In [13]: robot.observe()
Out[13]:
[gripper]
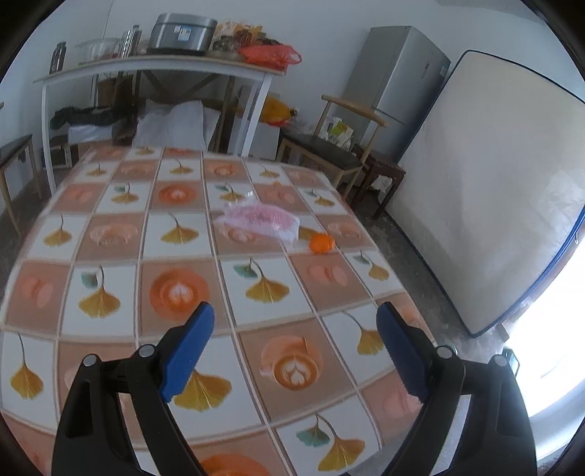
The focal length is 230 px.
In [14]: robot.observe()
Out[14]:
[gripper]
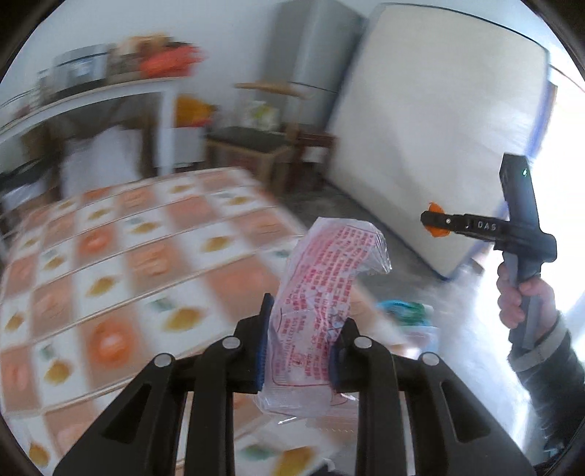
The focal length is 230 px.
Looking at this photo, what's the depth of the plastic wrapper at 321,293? Estimated at 9.8 cm.
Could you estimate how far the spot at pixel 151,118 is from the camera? Around 123.6 cm.
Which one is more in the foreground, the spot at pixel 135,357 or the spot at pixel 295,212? The spot at pixel 135,357 is nearer the lens.
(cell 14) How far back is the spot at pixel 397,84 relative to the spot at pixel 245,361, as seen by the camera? 104.7 cm farther.
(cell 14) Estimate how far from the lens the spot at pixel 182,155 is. About 143.3 cm from the camera.
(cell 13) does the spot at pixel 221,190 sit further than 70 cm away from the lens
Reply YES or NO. NO
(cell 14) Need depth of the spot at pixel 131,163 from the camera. About 104.3 cm.
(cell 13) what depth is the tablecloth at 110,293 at The camera is 17.7 cm from the tablecloth at 110,293.
